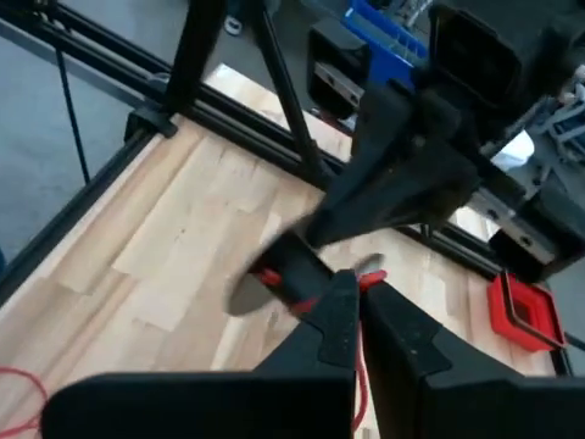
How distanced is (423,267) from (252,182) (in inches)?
12.08

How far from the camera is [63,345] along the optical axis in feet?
1.16

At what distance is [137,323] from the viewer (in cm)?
38.9

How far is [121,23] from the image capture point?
1.93 m

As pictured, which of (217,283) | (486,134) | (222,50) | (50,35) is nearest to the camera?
(486,134)

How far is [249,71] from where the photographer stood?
6.863ft

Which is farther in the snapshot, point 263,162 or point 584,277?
point 584,277

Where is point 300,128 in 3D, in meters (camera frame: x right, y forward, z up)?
(0.012, 0.573, 0.131)

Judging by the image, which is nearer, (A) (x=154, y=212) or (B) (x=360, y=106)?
(B) (x=360, y=106)

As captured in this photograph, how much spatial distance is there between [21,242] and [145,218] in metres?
0.88

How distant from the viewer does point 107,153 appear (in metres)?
1.44

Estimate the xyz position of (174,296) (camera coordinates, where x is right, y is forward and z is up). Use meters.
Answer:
(-0.122, 0.423, -0.081)

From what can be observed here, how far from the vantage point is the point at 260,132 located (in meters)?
0.64

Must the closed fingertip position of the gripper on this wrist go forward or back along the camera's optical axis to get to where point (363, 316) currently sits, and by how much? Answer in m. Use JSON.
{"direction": "back", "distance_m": 0.021}

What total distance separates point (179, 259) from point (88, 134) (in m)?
1.22

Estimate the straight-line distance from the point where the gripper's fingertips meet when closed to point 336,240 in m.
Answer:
0.07

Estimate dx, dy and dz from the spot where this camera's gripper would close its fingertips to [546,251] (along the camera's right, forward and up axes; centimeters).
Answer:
(10.0, 6.8, 0.4)

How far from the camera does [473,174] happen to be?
0.553ft

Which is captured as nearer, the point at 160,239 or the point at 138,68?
the point at 160,239

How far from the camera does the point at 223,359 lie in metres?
0.40

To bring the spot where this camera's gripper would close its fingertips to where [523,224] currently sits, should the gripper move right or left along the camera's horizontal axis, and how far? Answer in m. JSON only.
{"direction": "right", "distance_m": 0.092}

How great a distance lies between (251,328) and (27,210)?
105.8cm

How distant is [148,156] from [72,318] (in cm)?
22.9

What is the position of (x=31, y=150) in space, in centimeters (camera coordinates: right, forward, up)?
(-83.3, 131.8, 22.0)

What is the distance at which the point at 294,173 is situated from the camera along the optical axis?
2.049 feet

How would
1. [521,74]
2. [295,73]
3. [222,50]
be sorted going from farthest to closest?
[295,73] → [222,50] → [521,74]

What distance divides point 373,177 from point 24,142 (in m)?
1.47
